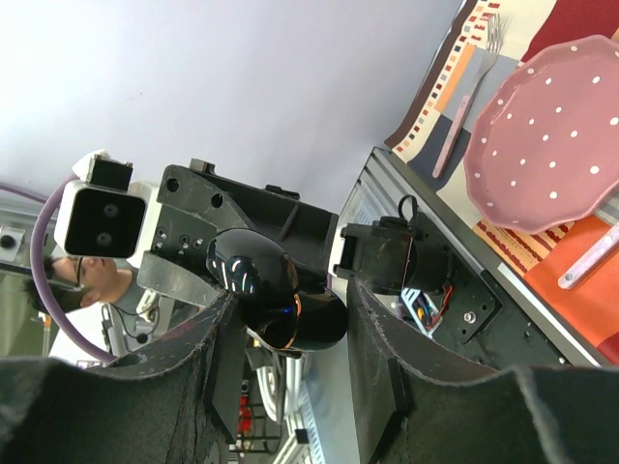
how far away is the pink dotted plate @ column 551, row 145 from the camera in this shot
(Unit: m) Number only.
0.38

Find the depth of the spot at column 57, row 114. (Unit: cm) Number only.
57

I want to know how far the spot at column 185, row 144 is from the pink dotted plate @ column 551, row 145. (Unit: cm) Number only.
53

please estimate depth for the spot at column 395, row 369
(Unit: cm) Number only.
7

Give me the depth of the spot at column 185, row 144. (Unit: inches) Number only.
25

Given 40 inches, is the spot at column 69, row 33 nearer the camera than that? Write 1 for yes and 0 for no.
1

